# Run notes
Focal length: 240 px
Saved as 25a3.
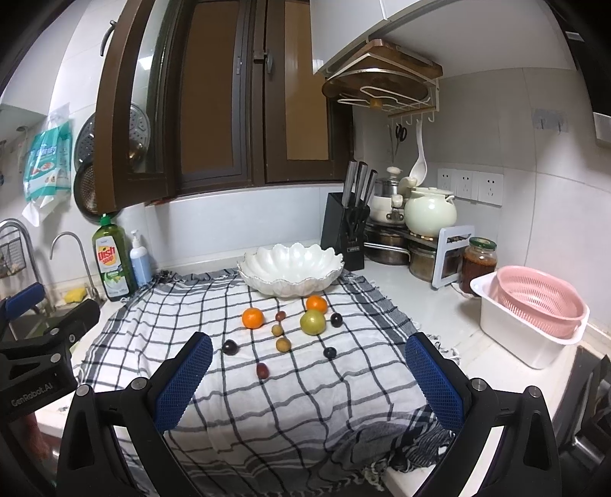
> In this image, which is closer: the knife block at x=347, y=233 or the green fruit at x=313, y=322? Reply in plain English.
The nearer one is the green fruit.
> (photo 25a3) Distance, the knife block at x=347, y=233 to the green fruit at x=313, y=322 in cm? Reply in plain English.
About 33.9 cm, straight-line.
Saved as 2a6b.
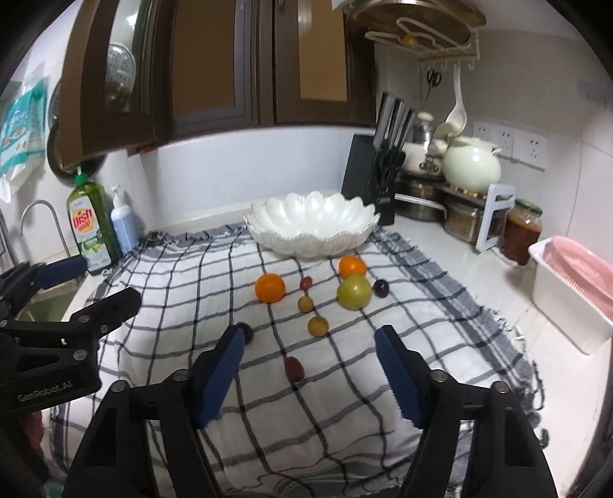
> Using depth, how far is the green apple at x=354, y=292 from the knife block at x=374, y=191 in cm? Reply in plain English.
I'd say 33.0 cm.
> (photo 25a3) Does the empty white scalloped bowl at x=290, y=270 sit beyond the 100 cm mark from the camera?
nope
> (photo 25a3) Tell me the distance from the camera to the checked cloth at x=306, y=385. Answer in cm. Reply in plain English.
Roughly 31.3 cm.
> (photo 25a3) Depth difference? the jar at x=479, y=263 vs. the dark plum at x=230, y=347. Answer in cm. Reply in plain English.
11.1 cm more distance.
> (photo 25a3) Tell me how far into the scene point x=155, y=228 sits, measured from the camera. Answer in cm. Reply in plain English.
It's 62.2 cm away.
